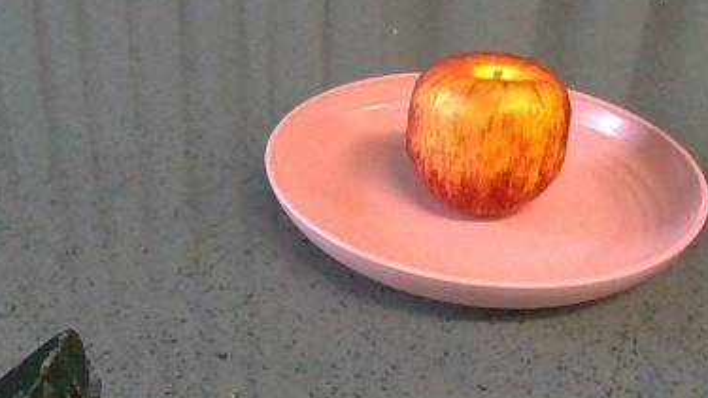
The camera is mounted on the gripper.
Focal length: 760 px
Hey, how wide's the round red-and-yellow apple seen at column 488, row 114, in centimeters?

6.5 centimeters

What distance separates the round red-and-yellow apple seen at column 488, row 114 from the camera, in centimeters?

29.3 centimeters

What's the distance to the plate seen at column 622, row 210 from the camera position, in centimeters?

33.1 centimeters

